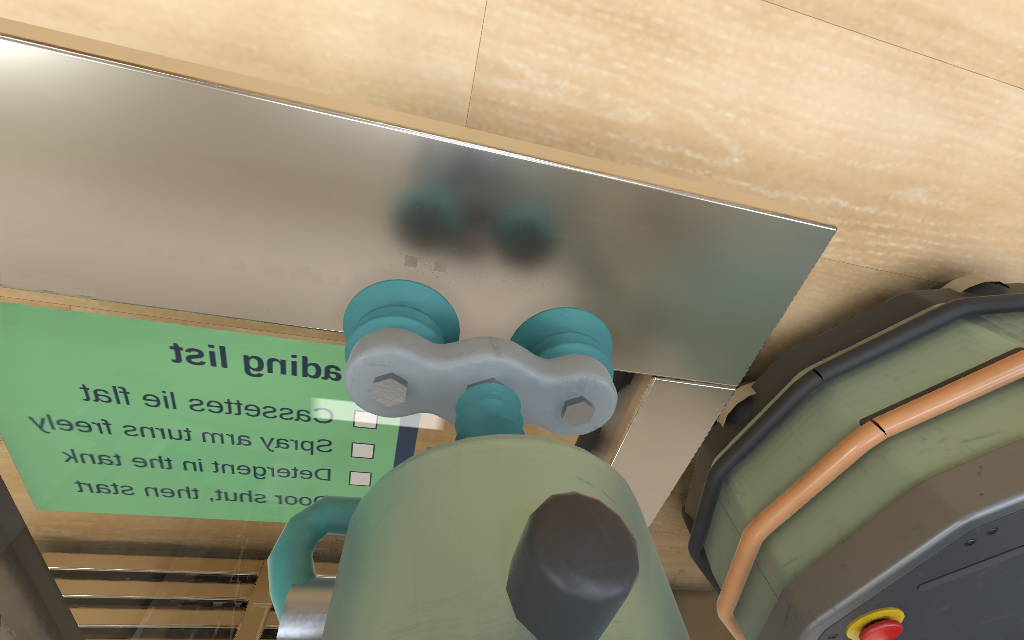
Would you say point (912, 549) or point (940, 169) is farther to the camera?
point (940, 169)

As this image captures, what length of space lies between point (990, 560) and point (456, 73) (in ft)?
1.815

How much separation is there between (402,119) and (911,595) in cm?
49.4

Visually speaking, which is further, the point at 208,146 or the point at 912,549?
the point at 912,549

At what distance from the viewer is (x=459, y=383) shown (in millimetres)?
109

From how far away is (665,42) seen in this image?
1.198 ft

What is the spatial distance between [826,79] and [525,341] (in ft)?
1.433

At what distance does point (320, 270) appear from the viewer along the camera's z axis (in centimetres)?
16.4

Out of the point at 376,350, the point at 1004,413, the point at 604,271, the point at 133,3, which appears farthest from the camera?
the point at 1004,413

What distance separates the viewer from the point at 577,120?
1.273ft

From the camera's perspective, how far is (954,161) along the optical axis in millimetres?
443

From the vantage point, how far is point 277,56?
1.125ft

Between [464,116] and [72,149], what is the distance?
0.937 feet

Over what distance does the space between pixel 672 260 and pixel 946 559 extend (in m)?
0.357

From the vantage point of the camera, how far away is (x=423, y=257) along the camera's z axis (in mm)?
166

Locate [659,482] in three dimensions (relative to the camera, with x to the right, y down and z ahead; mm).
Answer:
(83, 91, 250)

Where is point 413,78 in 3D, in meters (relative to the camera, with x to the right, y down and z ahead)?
(-0.080, -0.195, 0.359)

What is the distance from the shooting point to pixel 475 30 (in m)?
0.348

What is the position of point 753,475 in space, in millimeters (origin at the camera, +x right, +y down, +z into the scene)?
(256, 165, 471)

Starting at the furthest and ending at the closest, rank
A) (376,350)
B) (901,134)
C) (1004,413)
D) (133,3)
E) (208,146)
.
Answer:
(901,134) > (1004,413) > (133,3) > (208,146) > (376,350)

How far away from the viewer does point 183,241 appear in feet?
0.505

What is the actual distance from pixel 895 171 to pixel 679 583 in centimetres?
71.0

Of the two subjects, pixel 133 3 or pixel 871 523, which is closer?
pixel 133 3
